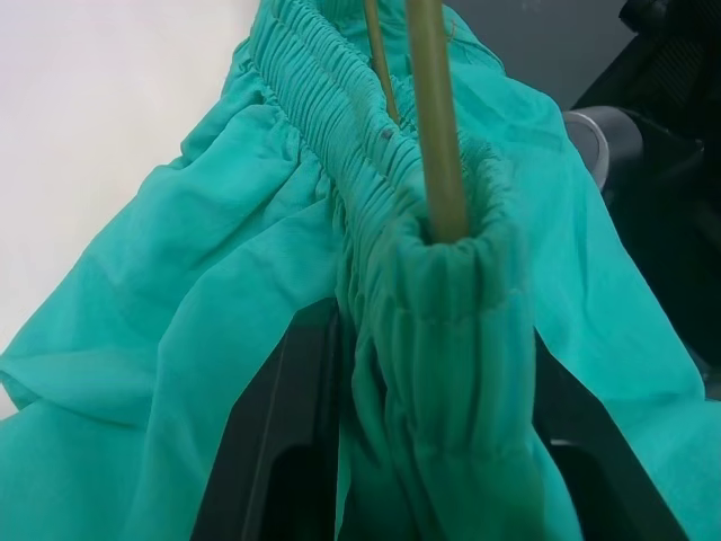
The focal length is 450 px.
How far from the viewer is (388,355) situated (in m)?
0.063

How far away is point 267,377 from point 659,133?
39.7 centimetres

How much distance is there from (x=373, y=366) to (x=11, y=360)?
0.102 m

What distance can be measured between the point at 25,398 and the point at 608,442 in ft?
0.418

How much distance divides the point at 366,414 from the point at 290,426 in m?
0.013

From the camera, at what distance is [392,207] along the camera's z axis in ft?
0.252

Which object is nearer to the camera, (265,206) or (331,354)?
(331,354)

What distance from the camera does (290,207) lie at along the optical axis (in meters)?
0.115

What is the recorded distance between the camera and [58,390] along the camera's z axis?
0.104m

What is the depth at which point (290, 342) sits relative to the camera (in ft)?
0.246

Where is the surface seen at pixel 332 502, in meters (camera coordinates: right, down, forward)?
(-0.004, 0.034, 0.066)

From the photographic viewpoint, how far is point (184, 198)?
4.69 inches

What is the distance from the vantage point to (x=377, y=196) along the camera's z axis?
82 mm

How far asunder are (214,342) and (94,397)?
0.034 m

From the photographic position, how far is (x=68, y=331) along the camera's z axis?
0.377 feet

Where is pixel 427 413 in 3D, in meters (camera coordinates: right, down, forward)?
(0.009, 0.019, 0.059)

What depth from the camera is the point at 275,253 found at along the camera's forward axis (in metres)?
0.106

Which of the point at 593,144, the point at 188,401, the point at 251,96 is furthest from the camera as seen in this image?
the point at 593,144

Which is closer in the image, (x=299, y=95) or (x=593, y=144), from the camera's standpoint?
(x=299, y=95)

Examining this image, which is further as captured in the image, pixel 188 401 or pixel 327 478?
pixel 188 401

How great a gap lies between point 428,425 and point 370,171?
49 millimetres

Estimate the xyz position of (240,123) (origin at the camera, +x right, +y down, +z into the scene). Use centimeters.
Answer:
(-3.6, -4.4, 13.1)

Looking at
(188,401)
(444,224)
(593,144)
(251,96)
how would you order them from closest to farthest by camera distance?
1. (444,224)
2. (188,401)
3. (251,96)
4. (593,144)
